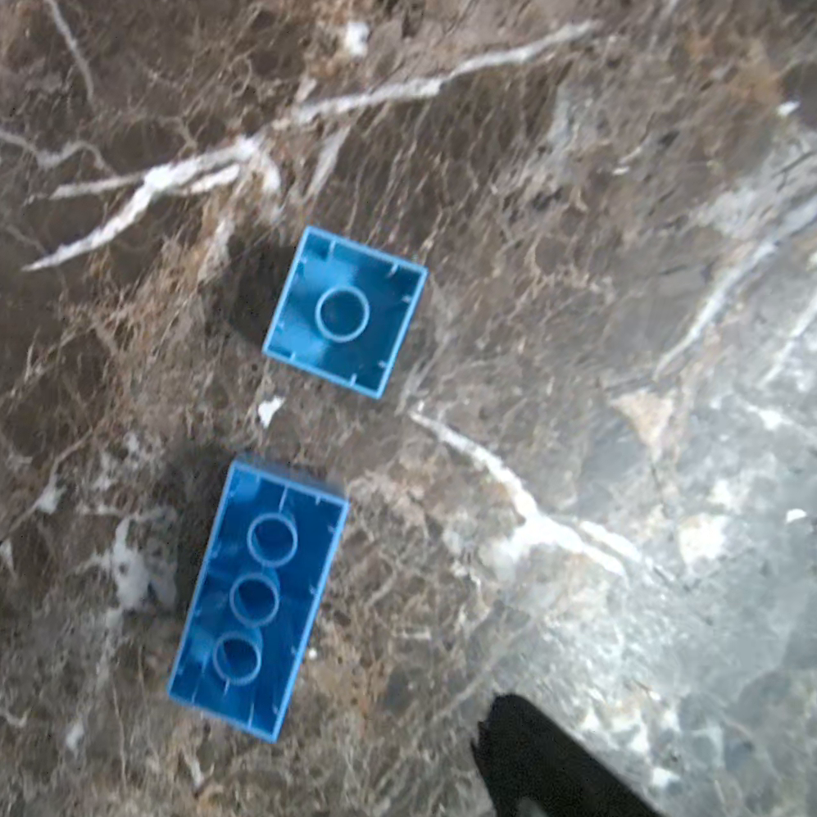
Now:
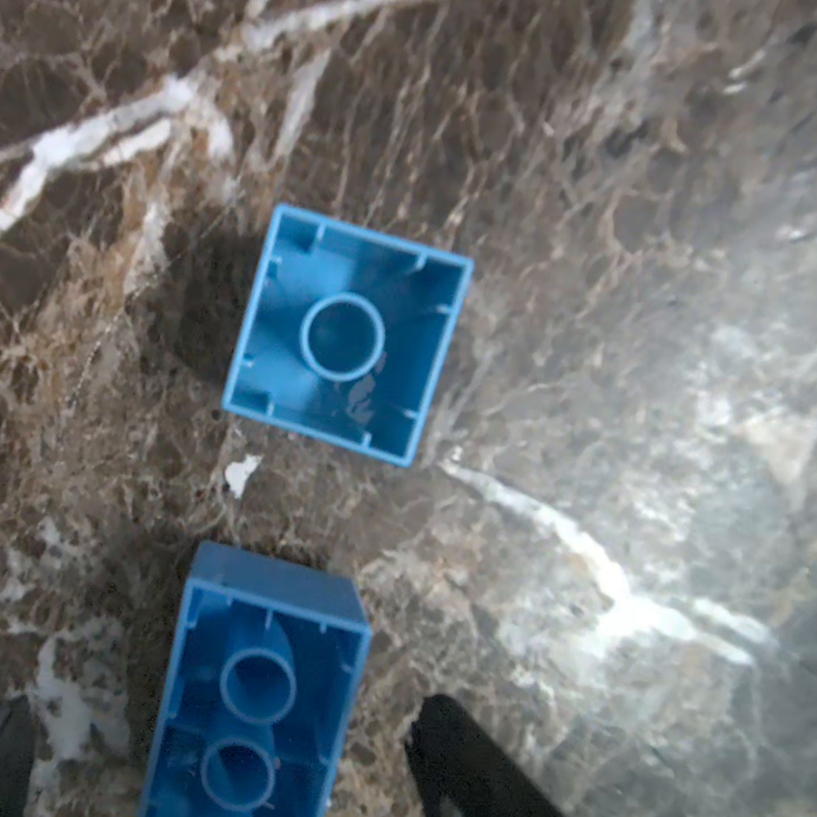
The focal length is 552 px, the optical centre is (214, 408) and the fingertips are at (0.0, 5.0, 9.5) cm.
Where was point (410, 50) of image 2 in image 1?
[404, 130]
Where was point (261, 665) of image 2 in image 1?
[274, 526]
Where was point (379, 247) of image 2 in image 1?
[371, 258]
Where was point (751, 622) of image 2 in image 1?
[622, 540]
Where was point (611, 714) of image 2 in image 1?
[520, 601]
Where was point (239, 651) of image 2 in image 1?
[260, 516]
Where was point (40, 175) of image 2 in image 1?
[147, 196]
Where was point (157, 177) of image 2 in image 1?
[227, 203]
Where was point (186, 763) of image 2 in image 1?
[217, 603]
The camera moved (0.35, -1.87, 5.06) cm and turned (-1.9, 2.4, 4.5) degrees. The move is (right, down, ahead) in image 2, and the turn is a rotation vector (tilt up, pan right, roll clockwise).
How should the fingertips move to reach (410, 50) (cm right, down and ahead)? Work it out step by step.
Same point in image 1: (404, 130)
Lens distortion: small
Corrected for the turn = (404, 130) rotated by (1.9, -2.4, -4.5) degrees = (359, 97)
Disparity in x = 359 - 410 = -51 px
Pixels from centre = 359 - 214 = 145 px
Depth = (focal length * move right - pixels from centre * move ahead) / disparity = (552 * 0.35 - 145 * 5.06) / (-51) = (193.2 - 733.7) / (-51) = -540.5 / (-51) = 10.6 cm
Right of the camera: about 3.8 cm
Down from the camera: about -6.4 cm
Offset = (right, down, depth) - fingertips = (3.8, -6.4, 10.6) - (0.0, 5.0, 9.5) = (3.8, -11.4, 1.1) cm
Would closing now pinch that exact spot? no
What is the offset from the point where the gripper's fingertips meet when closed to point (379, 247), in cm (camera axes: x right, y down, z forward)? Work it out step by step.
Same point in image 1: (371, 258)
Lens distortion: small
Corrected for the turn = (371, 258) rotated by (1.9, -2.4, -4.5) degrees = (335, 229)
Disparity in x = 335 - 379 = -44 px
Pixels from centre = 335 - 214 = 121 px
Depth = (focal length * move right - pixels from centre * move ahead) / disparity = (552 * 0.35 - 121 * 5.06) / (-44) = (193.2 - 612.26) / (-44) = -419.06 / (-44) = 9.5 cm
Right of the camera: about 2.9 cm
Down from the camera: about -2.6 cm
Offset = (right, down, depth) - fingertips = (2.9, -2.6, 9.5) - (0.0, 5.0, 9.5) = (2.9, -7.6, 0.0) cm
Would closing now pinch that exact spot? no
